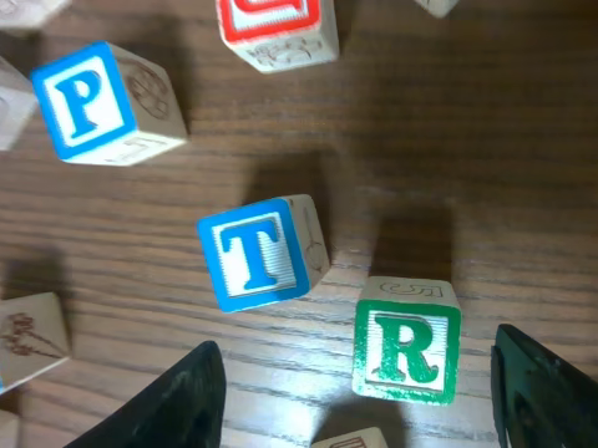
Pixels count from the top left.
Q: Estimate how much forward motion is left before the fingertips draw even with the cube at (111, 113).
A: Approximately 2.2in
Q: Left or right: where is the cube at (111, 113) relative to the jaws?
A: Left
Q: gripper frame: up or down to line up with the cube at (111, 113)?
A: Up
